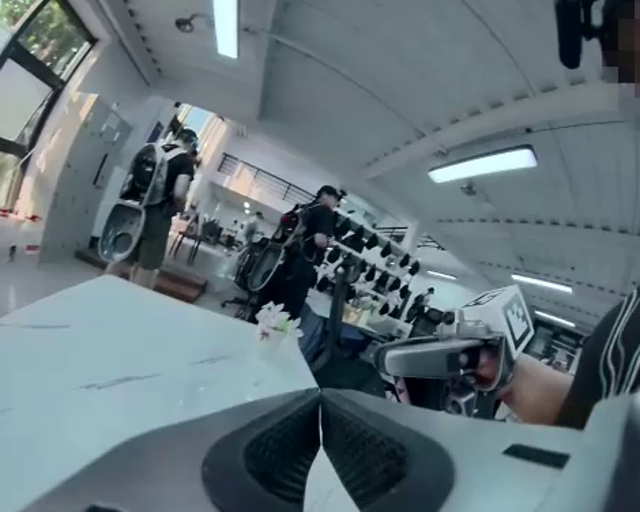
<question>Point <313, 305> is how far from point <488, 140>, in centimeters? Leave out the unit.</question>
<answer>255.1</answer>
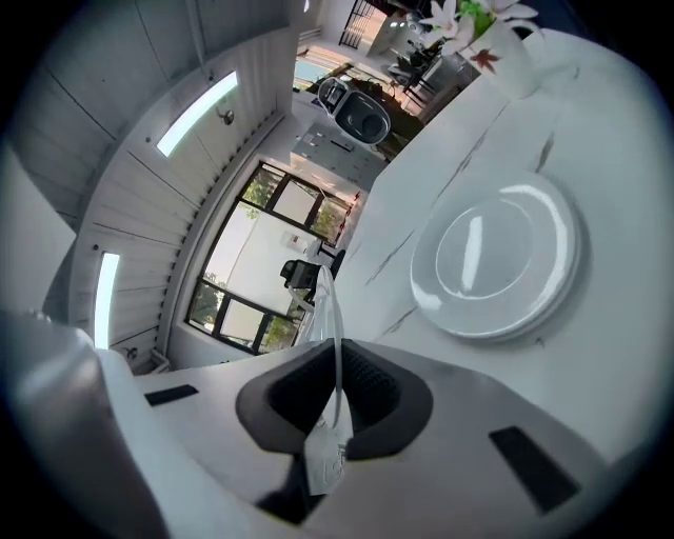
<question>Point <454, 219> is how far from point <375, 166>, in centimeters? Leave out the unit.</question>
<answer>333.5</answer>
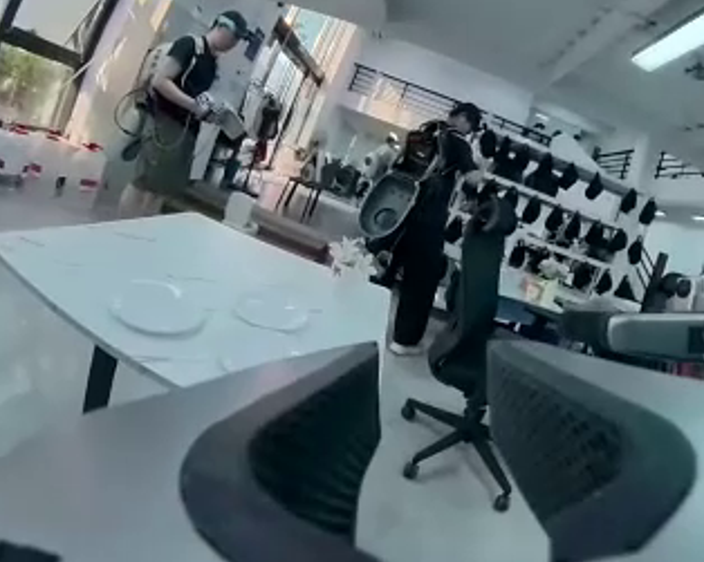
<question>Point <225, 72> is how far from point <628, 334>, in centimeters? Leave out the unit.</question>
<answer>525.7</answer>
